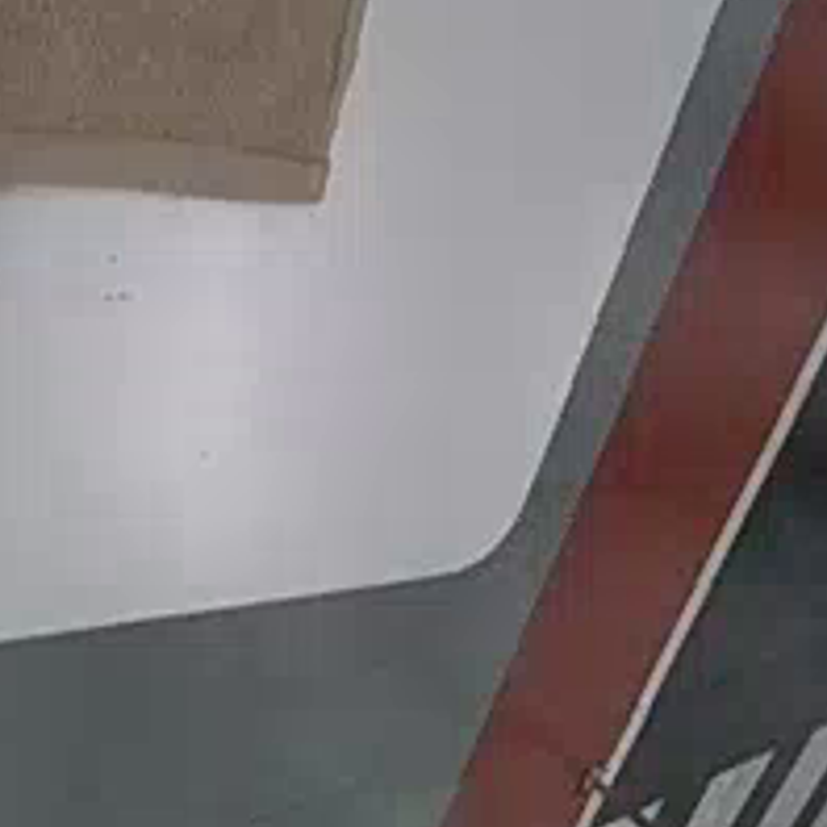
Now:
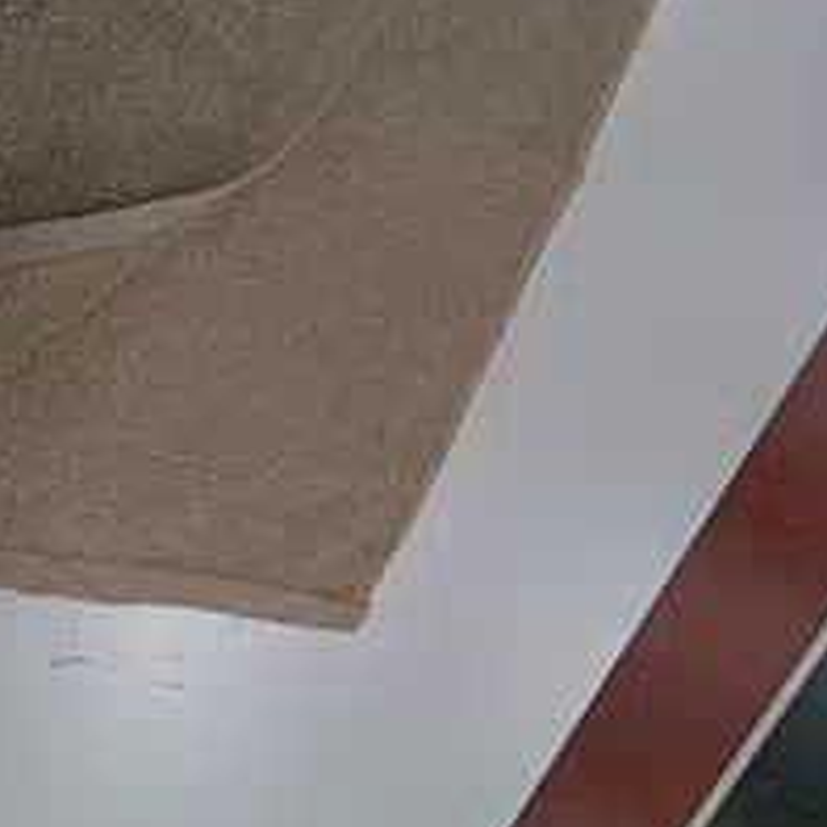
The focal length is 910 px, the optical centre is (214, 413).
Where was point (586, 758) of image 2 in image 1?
[627, 456]
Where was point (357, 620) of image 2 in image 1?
[318, 183]
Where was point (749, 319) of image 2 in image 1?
out of view
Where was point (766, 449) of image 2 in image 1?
[763, 98]
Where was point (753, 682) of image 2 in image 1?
[781, 349]
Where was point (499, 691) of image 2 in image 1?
[505, 269]
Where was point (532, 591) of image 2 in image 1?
[520, 135]
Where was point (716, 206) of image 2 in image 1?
out of view
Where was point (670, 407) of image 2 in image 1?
out of view
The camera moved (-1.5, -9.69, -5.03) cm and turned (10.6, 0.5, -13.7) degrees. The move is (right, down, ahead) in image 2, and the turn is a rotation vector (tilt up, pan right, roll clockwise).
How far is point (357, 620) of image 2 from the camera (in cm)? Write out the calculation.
Match in image 1: (318, 183)
Lens distortion: small
Without the rotation = (318, 183) rotated by (-10.6, -0.5, 13.7) degrees = (338, 384)
Disparity in y = 384 - 620 = -236 px
Pixels from centre = 384 - 413 = -29 px
Depth = (focal length * move down - pixels from centre * move ahead) / disparity = (910 * (-9.69) - (-29) * (-5.03)) / (-236) = (-8817.9 - 145.87) / (-236) = -8963.77 / (-236) = 38.0 cm
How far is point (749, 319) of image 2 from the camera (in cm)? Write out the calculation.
Match in image 1: out of view, so can't triangulate
Depth ~ 42.6 cm
